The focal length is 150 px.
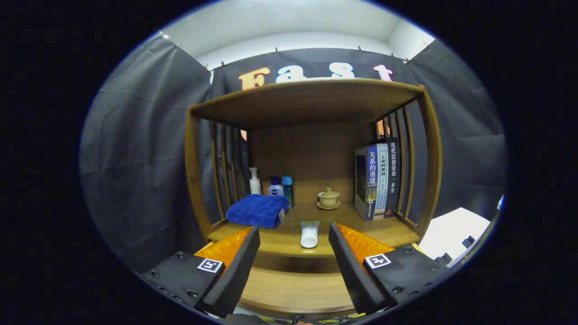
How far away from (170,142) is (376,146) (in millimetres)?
1127

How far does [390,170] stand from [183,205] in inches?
45.92

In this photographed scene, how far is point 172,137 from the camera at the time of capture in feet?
2.40

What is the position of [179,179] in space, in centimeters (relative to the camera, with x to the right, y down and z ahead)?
(-76.3, 8.8, 77.9)

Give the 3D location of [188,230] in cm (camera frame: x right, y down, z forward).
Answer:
(-74.5, 50.7, 76.8)

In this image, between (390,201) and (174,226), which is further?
(174,226)

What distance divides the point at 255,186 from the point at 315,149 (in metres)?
0.35

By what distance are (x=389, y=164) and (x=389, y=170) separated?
23 mm

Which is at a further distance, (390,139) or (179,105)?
(179,105)

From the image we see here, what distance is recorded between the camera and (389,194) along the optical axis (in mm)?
431

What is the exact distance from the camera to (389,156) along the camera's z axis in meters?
0.41

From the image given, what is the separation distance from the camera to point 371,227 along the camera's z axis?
1.319 feet

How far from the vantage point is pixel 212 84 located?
114.2 centimetres

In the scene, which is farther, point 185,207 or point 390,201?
point 185,207

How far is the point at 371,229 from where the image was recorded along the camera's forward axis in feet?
1.27

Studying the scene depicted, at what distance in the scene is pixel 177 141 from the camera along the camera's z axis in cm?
77.5

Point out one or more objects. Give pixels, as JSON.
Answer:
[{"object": "white tube", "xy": [310, 235]}, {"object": "folded blue towel", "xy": [258, 211]}, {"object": "white pump bottle", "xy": [255, 181]}, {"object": "wooden countertop", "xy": [384, 230]}, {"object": "saucer", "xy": [333, 207]}]

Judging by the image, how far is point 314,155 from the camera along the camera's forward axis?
2.286ft
